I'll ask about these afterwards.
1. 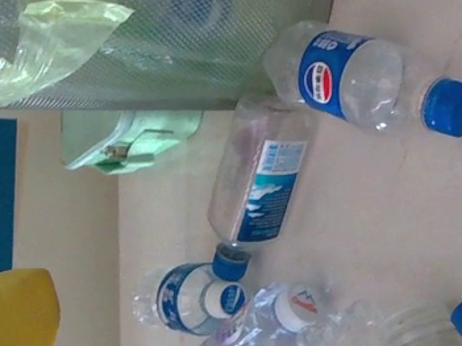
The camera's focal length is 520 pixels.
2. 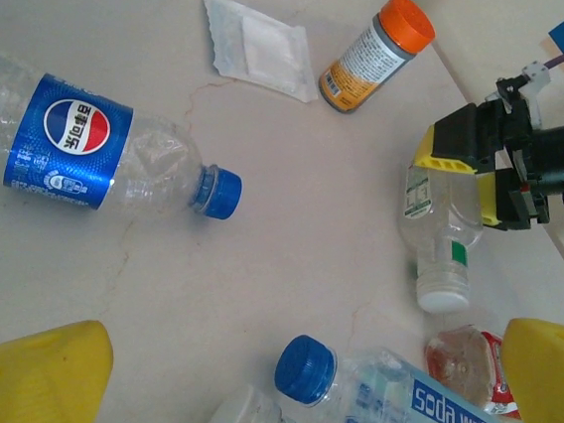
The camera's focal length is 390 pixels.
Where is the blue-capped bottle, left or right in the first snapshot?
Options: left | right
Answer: right
